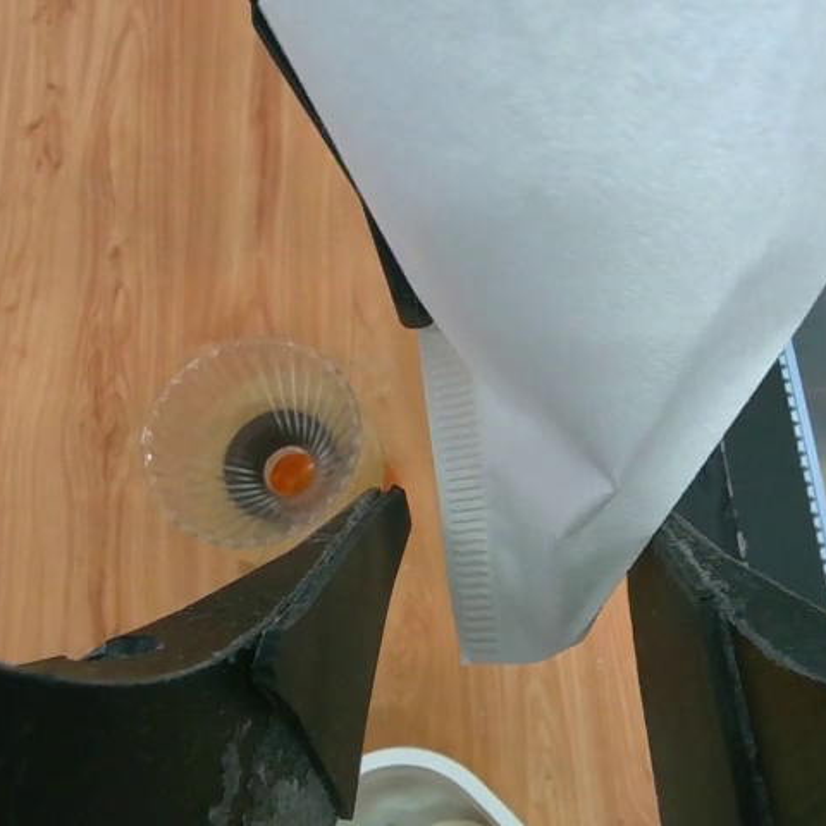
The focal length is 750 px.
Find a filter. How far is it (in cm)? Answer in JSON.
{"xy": [255, 439], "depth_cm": 38.0}
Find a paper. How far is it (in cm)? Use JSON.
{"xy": [620, 159], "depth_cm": 9.8}
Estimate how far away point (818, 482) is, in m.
0.525
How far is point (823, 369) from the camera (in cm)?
55.2
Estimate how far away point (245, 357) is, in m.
0.349
